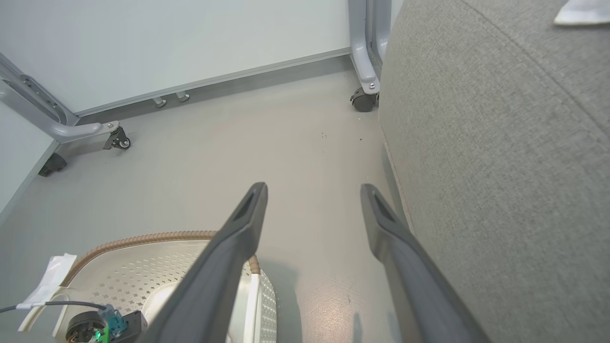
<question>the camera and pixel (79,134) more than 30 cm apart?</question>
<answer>yes</answer>
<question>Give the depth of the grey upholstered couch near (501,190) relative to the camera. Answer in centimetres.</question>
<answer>Its depth is about 13.8 cm.</answer>
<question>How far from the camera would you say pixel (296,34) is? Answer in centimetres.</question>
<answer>62.2 cm.</answer>
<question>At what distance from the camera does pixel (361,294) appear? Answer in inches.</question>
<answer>It's roughly 14.5 in from the lens.</answer>
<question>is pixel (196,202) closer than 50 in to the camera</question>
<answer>yes</answer>
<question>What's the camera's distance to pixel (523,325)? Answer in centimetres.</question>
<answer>Somewhere near 12.1 cm.</answer>
